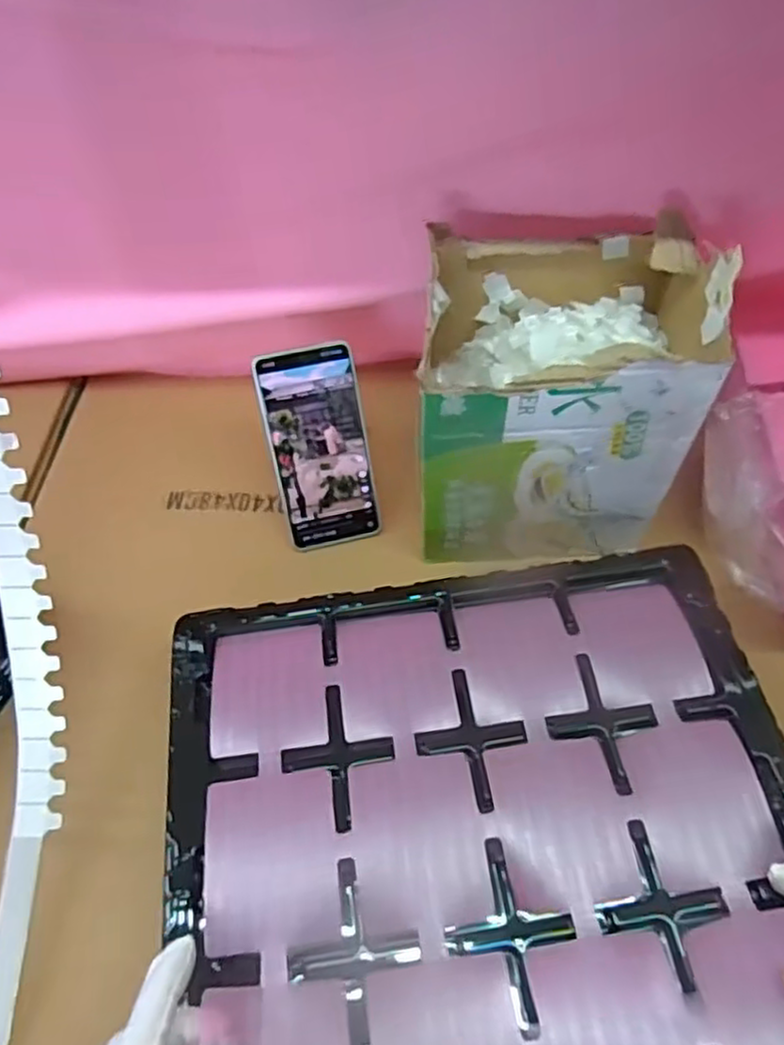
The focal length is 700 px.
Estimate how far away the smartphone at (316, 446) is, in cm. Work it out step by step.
Opposite edges: (297, 349), (337, 544)
Actual span across the line of sight: about 16.3 cm
Apparent span = sqrt((337 - 297)^2 + (544 - 349)^2) = 199 px
Distance from the camera = focal length * actual span / apparent span = 700 * 16.3 / 199 = 57.3 cm
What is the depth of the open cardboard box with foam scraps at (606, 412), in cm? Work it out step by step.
Opposite edges: (579, 239), (579, 558)
Actual span across the line of sight: about 24.1 cm
Apparent span = 558 - 239 = 319 px
Distance from the camera = focal length * actual span / apparent span = 700 * 24.1 / 319 = 52.9 cm
